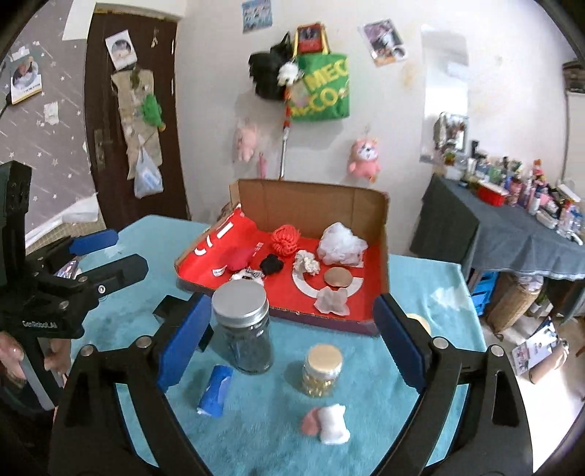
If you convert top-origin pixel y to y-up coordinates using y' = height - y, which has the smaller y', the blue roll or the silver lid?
the blue roll
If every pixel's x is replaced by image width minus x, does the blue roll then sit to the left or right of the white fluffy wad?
right
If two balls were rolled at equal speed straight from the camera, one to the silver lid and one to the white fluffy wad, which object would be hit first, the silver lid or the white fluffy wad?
the silver lid
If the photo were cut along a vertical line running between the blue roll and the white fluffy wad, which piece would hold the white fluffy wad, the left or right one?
right
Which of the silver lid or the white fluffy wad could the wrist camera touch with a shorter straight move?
the silver lid
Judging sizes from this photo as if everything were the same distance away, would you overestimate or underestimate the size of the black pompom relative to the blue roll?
underestimate
